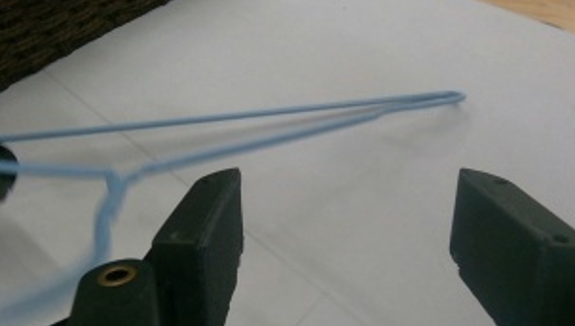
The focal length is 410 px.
depth to the point at 352,287 = 20.4 cm
lens-to-point at 363,129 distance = 27.3 cm
distance between the point at 55,31 and the point at 213,131 = 16.1 cm
the point at 31,0 range from camera = 31.0 cm
which farther the point at 473,116 vs the point at 55,31 = the point at 55,31
sensor-to-point at 445,194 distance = 23.5 cm
depth reading for the point at 213,131 = 28.1 cm
the point at 352,287 / the point at 31,0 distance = 30.0 cm
